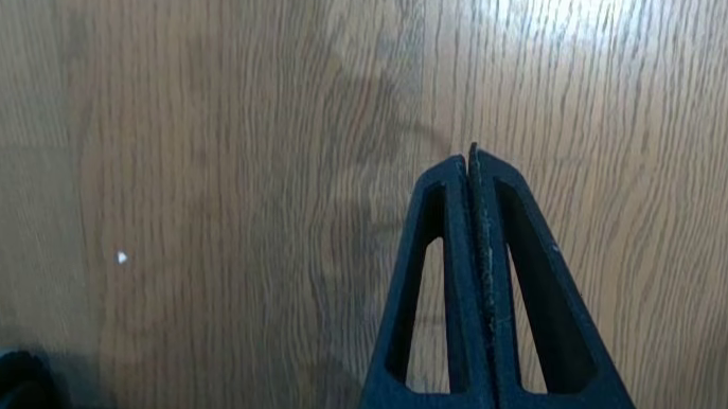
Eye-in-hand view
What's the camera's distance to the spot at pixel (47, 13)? 48.3 cm
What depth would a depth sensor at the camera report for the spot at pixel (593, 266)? 49.4 cm
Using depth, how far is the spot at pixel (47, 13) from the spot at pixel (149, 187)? 13.7 cm
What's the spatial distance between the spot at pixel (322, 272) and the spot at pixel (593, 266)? 20.2 cm
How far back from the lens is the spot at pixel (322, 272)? 51.4 cm
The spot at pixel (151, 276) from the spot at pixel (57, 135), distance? 12.2 cm
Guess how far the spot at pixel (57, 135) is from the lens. 50.6 cm
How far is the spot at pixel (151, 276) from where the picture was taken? 52.9 cm
